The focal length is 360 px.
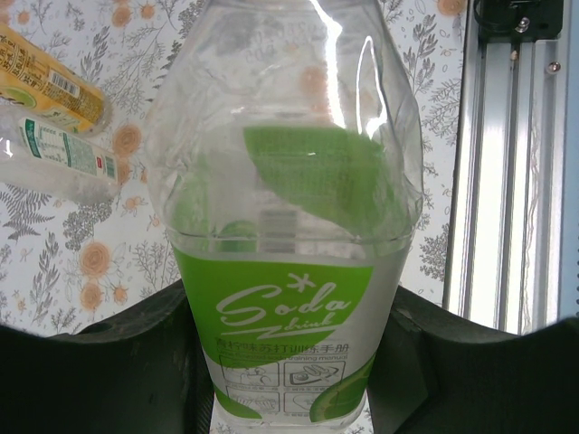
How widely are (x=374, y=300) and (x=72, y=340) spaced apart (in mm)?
59

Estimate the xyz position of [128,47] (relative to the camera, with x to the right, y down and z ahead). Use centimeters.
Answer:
(-20.4, -22.0, 45.3)

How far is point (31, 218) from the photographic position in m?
0.442

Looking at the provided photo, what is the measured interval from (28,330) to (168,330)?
45.1 centimetres

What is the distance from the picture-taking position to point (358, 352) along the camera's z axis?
89 millimetres

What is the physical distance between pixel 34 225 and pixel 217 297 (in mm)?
471

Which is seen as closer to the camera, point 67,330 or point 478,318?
point 478,318

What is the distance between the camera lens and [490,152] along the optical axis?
337mm

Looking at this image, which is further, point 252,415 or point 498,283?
point 498,283

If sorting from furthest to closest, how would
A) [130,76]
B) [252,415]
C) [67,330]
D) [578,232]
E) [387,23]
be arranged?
[130,76], [67,330], [387,23], [578,232], [252,415]

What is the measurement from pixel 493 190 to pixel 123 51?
46.4cm

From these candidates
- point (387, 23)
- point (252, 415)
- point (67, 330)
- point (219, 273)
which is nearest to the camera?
point (219, 273)

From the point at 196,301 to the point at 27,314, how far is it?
0.456m

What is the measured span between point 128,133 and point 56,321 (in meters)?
0.238

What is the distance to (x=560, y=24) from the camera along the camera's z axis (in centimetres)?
33.3

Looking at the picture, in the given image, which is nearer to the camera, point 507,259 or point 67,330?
point 507,259

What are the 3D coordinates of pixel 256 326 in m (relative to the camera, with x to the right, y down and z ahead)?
(-0.007, 0.025, 0.080)

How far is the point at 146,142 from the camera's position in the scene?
0.415 meters

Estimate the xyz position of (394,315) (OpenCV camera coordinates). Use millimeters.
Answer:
(27, 24, 87)

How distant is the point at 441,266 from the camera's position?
0.330 m

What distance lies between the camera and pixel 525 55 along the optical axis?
345 millimetres

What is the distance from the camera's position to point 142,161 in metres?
0.420

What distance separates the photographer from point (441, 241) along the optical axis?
33.3cm
